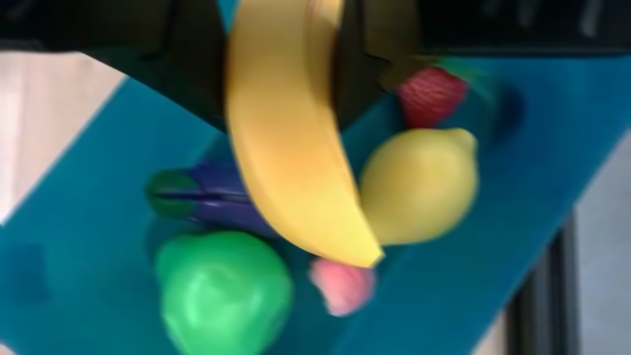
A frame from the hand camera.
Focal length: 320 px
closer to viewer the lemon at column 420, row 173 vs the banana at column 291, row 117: The banana
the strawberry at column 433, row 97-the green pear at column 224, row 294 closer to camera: The green pear
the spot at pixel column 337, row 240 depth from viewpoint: 8.8 centimetres
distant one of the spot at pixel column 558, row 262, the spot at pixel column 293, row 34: The spot at pixel column 558, row 262
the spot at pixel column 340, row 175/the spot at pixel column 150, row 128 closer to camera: The spot at pixel column 340, row 175
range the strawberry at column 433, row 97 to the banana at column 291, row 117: 7.7 centimetres
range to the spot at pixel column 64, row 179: 9.8 centimetres
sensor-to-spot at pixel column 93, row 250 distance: 11.8 centimetres
